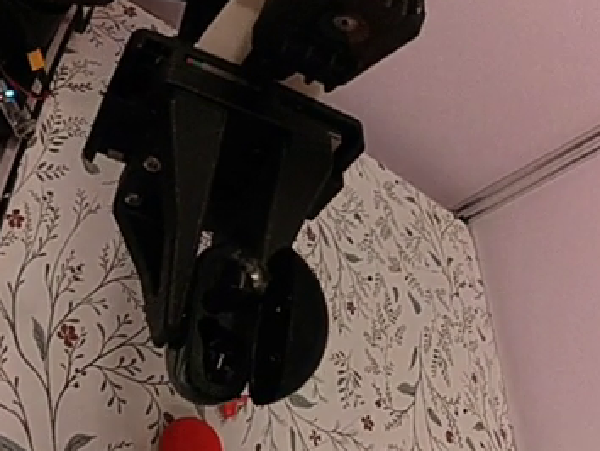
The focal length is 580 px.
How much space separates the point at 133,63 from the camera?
19.4cm

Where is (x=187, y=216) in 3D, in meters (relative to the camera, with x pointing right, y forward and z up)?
(-0.034, 0.174, 0.003)

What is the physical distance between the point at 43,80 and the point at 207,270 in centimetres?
33.5

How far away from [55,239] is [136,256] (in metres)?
0.238

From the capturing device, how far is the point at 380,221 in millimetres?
751

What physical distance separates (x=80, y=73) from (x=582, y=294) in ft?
2.399

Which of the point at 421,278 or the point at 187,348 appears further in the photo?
the point at 421,278

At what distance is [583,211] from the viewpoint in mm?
843

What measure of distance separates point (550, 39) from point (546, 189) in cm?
28.6

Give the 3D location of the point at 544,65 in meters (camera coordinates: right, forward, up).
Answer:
(0.347, 0.757, 0.234)

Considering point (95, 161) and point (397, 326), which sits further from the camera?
point (397, 326)

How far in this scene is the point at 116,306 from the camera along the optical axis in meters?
0.414

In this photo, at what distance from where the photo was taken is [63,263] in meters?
0.399

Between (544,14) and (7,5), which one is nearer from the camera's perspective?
(7,5)

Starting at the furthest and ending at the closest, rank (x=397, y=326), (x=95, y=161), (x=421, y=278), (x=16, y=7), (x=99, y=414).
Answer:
(x=421, y=278), (x=397, y=326), (x=95, y=161), (x=16, y=7), (x=99, y=414)

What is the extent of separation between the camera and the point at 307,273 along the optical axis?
16.7 cm

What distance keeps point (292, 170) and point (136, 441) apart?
267 mm

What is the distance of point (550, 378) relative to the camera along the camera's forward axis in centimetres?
77.3

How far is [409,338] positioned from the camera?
67.3 cm

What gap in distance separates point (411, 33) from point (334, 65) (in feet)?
0.094

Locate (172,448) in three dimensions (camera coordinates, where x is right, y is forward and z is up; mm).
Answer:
(-90, 373, -153)

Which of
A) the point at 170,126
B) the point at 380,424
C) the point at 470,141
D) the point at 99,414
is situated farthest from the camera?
the point at 470,141

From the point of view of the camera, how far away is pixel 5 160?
1.310 feet
